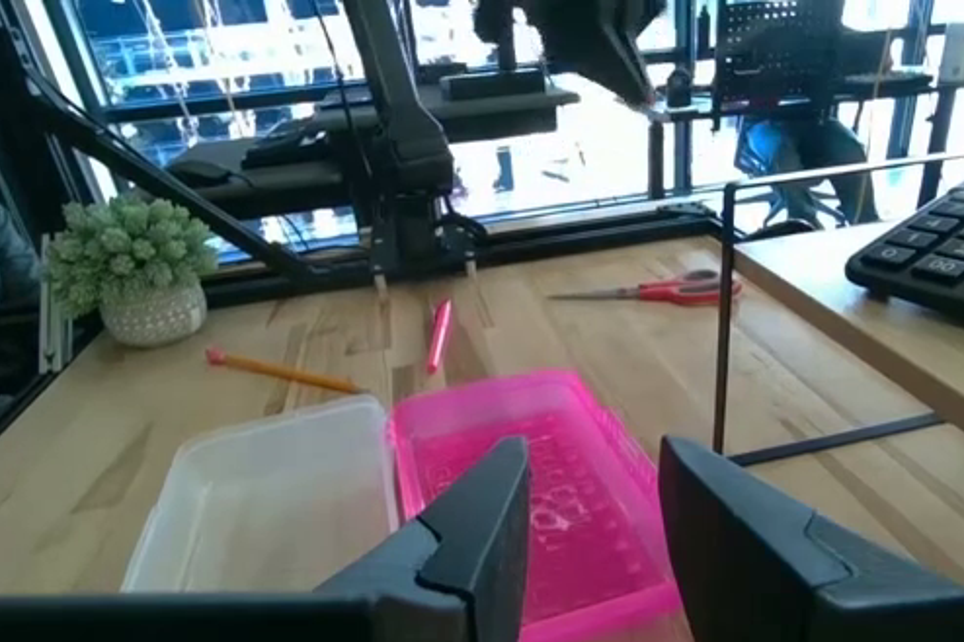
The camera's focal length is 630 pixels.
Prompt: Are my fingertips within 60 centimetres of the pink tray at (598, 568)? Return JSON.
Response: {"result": true}

